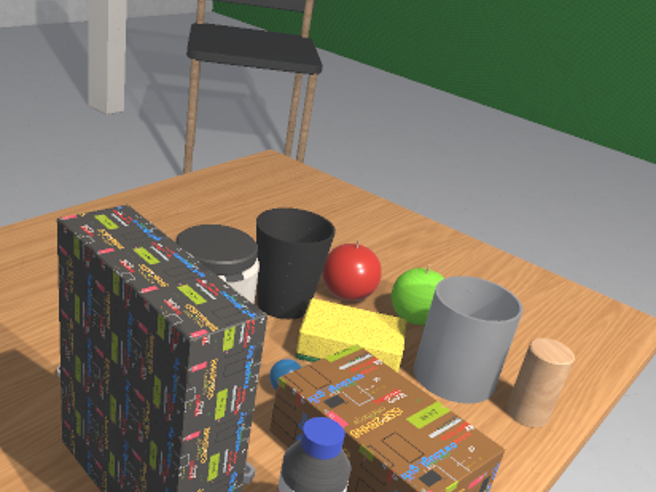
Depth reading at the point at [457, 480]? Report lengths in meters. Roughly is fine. 0.57
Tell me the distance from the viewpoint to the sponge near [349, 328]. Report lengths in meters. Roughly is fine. 0.78
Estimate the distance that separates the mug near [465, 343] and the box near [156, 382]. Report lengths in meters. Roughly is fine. 0.36
